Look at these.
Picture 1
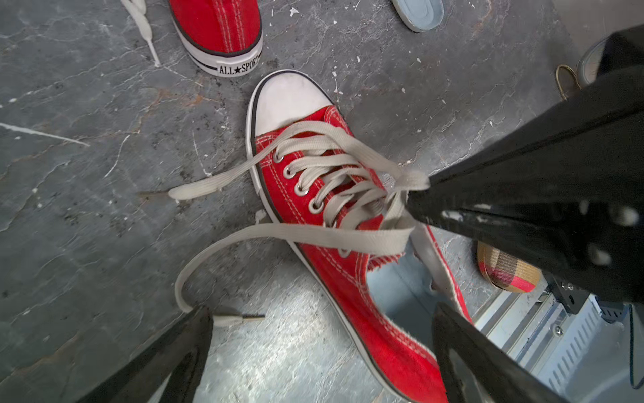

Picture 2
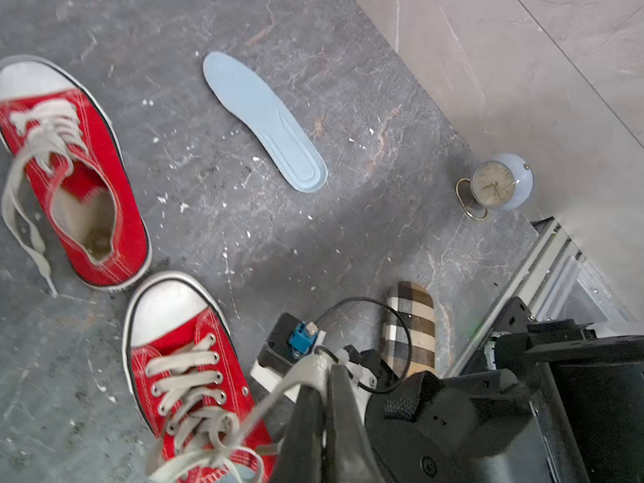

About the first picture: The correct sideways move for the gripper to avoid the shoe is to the right.
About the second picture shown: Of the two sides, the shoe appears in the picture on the left.
